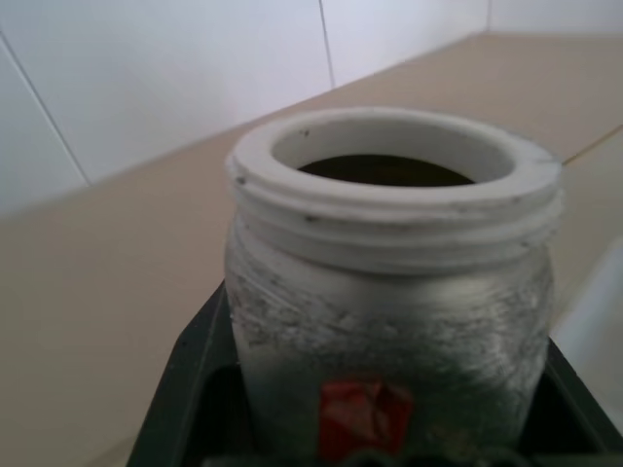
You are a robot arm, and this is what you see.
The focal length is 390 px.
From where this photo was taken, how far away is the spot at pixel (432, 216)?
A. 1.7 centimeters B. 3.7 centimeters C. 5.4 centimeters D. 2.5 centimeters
C
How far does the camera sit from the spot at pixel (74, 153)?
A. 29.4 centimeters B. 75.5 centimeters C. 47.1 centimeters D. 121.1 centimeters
C
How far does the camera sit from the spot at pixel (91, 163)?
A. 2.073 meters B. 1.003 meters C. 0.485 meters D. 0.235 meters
C
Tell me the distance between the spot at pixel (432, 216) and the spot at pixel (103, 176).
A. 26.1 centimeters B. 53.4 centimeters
B
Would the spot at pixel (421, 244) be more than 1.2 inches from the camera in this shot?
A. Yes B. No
A
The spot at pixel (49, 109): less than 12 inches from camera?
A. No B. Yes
A
